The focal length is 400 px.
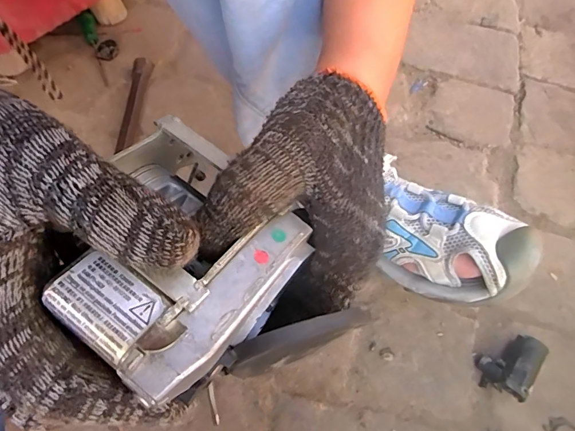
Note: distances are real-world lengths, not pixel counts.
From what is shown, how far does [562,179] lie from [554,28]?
0.29m

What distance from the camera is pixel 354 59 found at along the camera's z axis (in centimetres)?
19.4

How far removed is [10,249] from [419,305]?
1.357 ft

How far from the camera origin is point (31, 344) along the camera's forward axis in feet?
0.43

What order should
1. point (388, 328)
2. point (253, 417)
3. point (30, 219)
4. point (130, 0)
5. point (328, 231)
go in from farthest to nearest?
point (130, 0), point (388, 328), point (253, 417), point (328, 231), point (30, 219)

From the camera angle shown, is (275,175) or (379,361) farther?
(379,361)

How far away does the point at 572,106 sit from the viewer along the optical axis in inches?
22.69

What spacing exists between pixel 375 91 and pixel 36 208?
0.15 meters

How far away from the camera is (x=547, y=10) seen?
2.188 feet

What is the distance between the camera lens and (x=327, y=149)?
167 mm

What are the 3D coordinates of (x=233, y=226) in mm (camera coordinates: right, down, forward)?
(-20, 4, 150)

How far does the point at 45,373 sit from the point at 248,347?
0.220 feet

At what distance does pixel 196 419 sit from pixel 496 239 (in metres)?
0.32

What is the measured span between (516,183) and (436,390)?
28.1 centimetres

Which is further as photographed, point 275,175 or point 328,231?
point 328,231

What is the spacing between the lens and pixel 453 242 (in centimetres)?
32.7

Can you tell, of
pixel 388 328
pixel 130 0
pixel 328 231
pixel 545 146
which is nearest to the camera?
pixel 328 231

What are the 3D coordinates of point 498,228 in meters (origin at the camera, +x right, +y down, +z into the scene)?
(0.170, 0.011, 0.324)

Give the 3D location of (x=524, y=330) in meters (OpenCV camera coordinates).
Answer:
(0.260, 0.126, 0.442)

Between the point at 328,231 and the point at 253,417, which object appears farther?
the point at 253,417

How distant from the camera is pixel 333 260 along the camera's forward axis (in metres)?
0.18

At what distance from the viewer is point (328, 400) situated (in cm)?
40.3

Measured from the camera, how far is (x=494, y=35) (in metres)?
0.62
